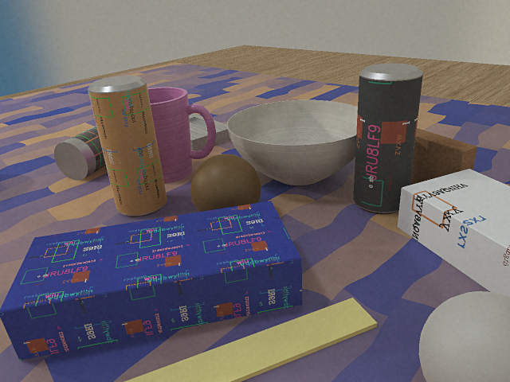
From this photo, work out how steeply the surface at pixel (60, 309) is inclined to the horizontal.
90°
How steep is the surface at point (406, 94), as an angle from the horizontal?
90°
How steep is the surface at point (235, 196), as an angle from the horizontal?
78°
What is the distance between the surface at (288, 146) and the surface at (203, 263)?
162 millimeters
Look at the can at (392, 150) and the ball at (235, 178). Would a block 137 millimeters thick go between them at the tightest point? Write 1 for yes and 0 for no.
0
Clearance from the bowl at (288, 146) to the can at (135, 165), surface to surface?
76 millimeters
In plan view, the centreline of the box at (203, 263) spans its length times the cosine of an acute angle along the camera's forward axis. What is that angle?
80°
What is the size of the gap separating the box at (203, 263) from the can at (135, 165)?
80 millimeters
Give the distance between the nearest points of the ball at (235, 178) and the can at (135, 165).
42 millimeters
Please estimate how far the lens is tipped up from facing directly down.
63°
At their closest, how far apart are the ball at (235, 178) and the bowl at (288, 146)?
16 millimeters
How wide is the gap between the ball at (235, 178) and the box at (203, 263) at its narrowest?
19 millimeters
